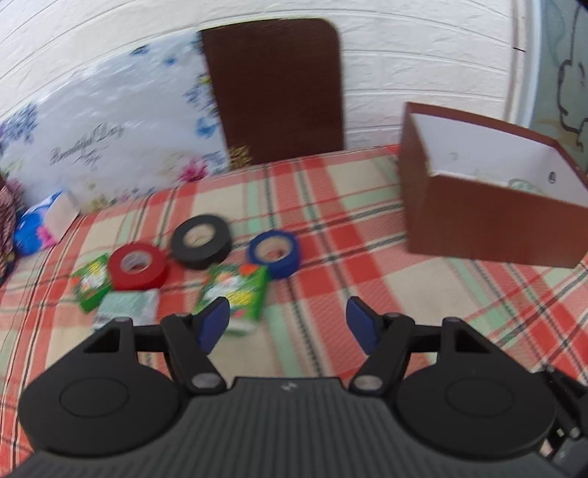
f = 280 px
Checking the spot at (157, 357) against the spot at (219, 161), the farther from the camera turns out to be the spot at (219, 161).
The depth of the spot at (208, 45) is 31 centimeters.
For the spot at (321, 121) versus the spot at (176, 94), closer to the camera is the spot at (176, 94).
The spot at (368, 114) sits 45 centimeters from the camera.
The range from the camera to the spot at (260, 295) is 24 centimeters.
